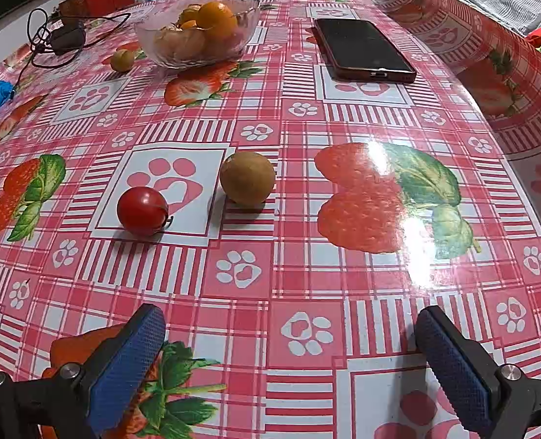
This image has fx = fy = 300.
- How far does the camera sit from the point at (439, 350)?
- 8.2 centimeters
- What's the distance from my viewpoint to the red tomato at (143, 211)?
- 12.5 centimeters
- Looking at this photo, what's the depth of the dark phone at (362, 51)?
- 23.9 centimeters
- Tell me if the point at (460, 159) is farther away than the brownish-green fruit at (248, 179). Answer yes or no.
- yes
- Has the point at (177, 35) got more than 30 centimeters of space between it and the camera? Answer yes or no.
- no
- depth from camera for the point at (147, 124)
- 19.7 centimeters
- What's the distance to the point at (71, 13) from the camera position?
- 154.5 centimeters
- How far does the point at (152, 204) lie from the point of view of this shot?
- 12.7 centimeters
